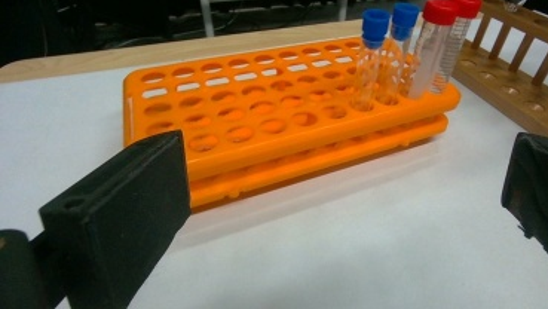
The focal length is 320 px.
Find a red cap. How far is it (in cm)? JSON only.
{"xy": [440, 8], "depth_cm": 19.7}
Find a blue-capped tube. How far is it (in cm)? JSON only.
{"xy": [374, 15], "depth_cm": 19.4}
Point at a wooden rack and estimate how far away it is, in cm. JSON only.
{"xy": [541, 107], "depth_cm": 30.9}
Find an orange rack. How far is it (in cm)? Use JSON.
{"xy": [263, 115], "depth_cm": 22.1}
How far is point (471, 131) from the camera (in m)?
0.298
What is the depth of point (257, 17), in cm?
208.3
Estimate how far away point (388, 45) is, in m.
0.218
